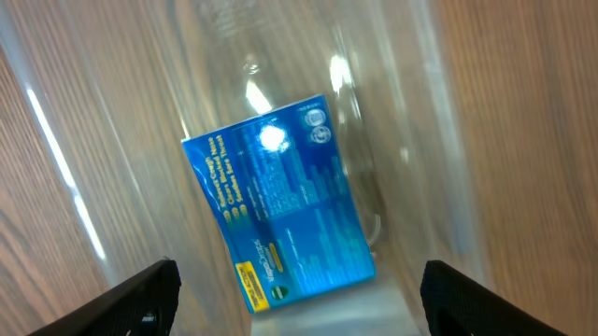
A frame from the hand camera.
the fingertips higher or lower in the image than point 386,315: higher
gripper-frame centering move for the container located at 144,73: 98 mm to the left and 45 mm up
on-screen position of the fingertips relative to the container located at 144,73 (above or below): below
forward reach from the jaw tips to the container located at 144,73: 128 mm
